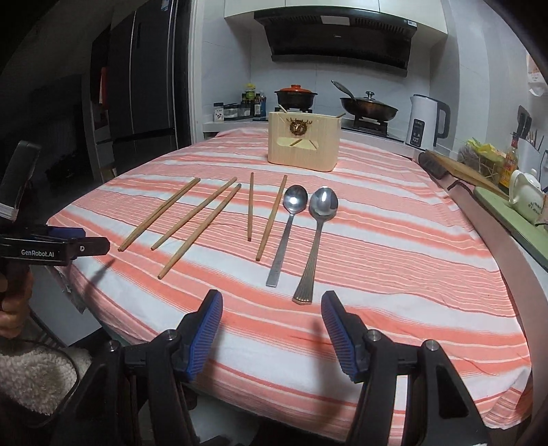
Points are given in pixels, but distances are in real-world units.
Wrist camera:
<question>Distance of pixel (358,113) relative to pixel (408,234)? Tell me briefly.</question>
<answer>distance from pixel (408,234) to pixel (358,113) is roughly 0.848 m</answer>
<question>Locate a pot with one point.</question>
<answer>(295,97)</answer>
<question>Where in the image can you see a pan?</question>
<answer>(368,107)</answer>
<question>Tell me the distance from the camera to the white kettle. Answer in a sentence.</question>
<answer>The white kettle lies at roughly 0.529 m from the camera.</answer>
